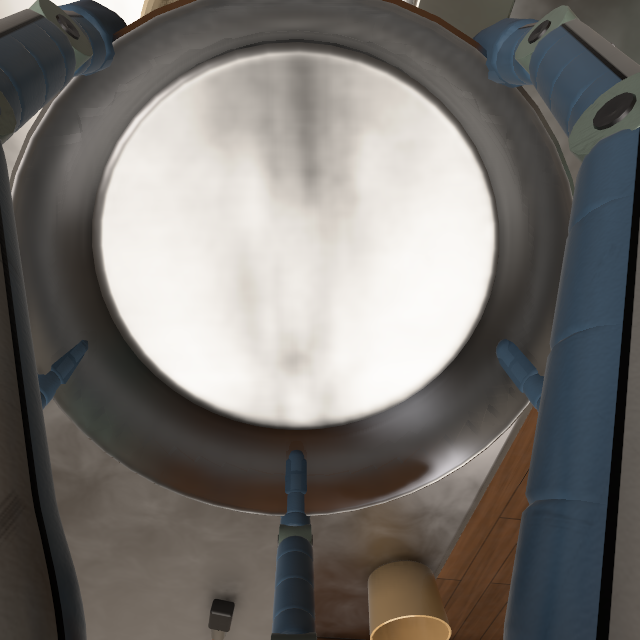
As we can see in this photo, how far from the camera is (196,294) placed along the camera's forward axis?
0.196m

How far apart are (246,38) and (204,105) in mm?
28

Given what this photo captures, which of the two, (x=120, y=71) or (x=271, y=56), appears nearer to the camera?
(x=120, y=71)

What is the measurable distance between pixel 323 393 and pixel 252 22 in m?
0.147

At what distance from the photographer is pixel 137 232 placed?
7.23 inches

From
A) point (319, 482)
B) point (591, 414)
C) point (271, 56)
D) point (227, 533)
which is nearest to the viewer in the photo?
point (591, 414)

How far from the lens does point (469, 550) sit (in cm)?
202.9

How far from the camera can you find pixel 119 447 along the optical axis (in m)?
0.179

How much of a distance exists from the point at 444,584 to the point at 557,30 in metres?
2.463

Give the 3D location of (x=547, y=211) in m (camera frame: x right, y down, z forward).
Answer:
(0.072, -0.034, 0.152)

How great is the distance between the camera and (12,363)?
4.6 centimetres

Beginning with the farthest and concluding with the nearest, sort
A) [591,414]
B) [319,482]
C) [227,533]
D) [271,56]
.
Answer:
[227,533], [319,482], [271,56], [591,414]

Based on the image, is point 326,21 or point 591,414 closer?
point 591,414

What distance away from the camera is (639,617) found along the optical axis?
35 mm

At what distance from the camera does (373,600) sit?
1.916 ft

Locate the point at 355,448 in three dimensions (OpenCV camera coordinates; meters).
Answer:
(0.016, 0.057, 0.214)

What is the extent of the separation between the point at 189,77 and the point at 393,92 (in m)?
0.069

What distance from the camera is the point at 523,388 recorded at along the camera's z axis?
0.172 meters

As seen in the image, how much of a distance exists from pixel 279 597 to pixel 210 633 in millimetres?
656

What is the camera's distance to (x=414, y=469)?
0.195m

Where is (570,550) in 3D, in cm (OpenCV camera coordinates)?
(2.0, 1.9, 3.9)

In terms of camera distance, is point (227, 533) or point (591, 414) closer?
point (591, 414)

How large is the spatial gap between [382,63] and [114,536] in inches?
23.27
